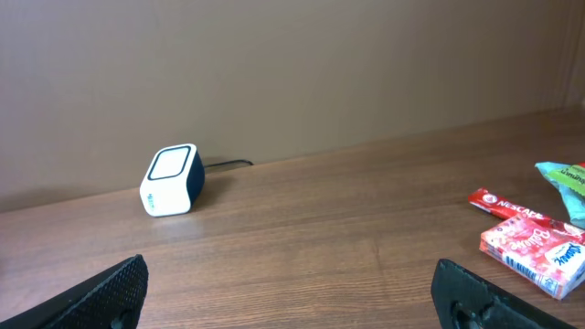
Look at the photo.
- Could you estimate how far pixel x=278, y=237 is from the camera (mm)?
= 412
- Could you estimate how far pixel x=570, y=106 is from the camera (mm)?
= 586
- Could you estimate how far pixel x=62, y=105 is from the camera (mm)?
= 599
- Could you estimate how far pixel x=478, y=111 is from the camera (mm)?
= 598
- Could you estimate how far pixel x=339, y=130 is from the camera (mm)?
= 617
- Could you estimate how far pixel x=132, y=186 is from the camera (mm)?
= 683
